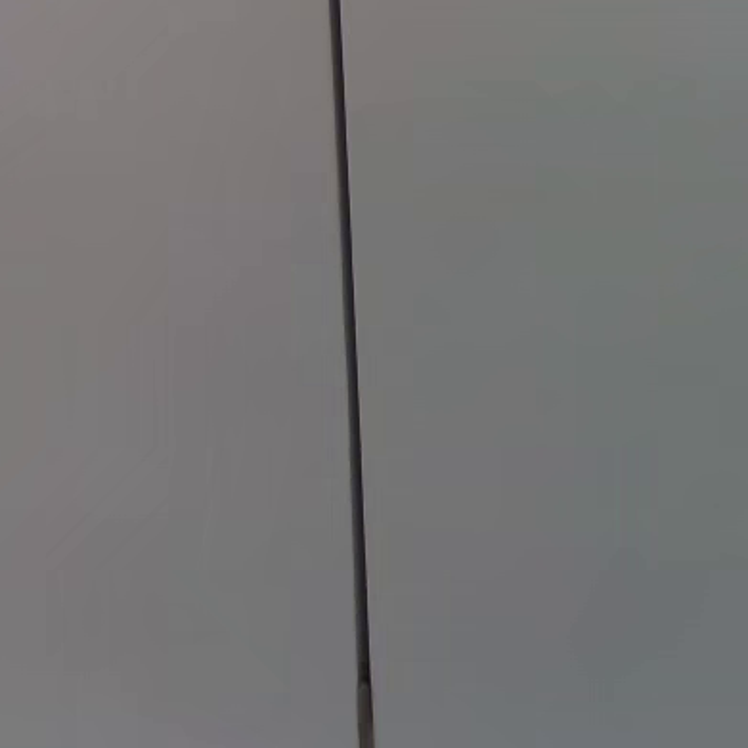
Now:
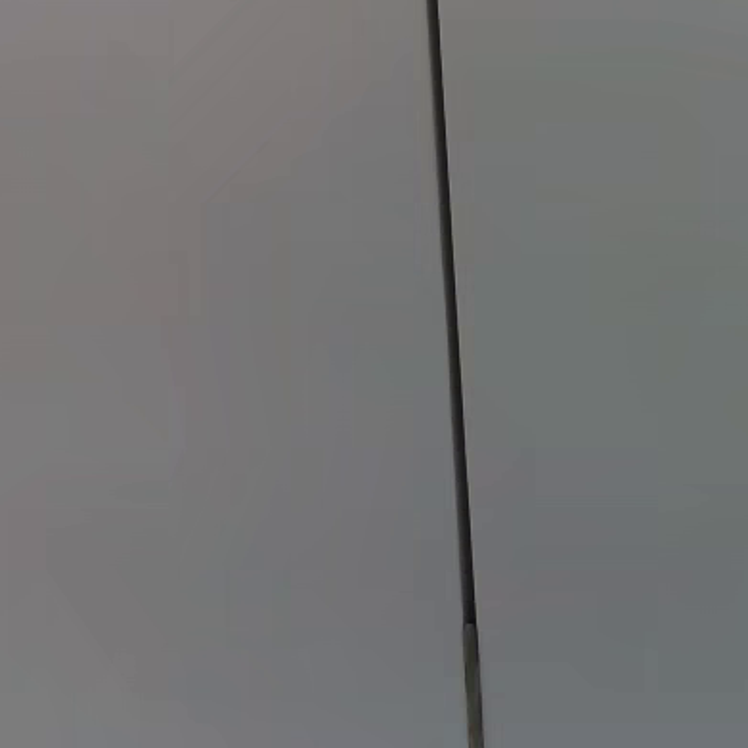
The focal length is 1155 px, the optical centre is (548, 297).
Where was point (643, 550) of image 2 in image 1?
[530, 607]
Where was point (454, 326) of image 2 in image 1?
[352, 391]
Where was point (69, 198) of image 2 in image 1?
out of view
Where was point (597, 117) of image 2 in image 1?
[490, 195]
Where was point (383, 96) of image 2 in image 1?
[288, 172]
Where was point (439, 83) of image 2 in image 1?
[341, 160]
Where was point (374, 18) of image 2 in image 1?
[280, 99]
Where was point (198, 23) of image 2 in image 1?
[110, 101]
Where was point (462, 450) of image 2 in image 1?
[357, 511]
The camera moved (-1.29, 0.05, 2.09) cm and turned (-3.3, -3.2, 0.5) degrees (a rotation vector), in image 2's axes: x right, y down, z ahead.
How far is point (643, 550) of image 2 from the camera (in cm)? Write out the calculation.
In image 1: (530, 607)
Lens distortion: small
Corrected for the turn = (530, 607) rotated by (3.3, 3.2, -0.5) degrees = (597, 537)
Disparity in x = 597 - 643 = -46 px
Pixels from centre = 597 - 548 = 49 px
Depth = (focal length × move right - pixels from centre × move ahead) / disparity = (1155 × (-1.29) - 49 × 2.09) / (-46) = (-1489.95 - 102.41) / (-46) = -1592.36 / (-46) = 34.6 cm
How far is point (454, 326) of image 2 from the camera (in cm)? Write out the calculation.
In image 1: (352, 391)
Lens distortion: small
Corrected for the turn = (352, 391) rotated by (3.3, 3.2, -0.5) degrees = (419, 325)
Disparity in x = 419 - 454 = -35 px
Pixels from centre = 419 - 548 = -129 px
Depth = (focal length × move right - pixels from centre × move ahead) / disparity = (1155 × (-1.29) - (-129) × 2.09) / (-35) = (-1489.95 - (-269.61)) / (-35) = -1220.34 / (-35) = 34.9 cm
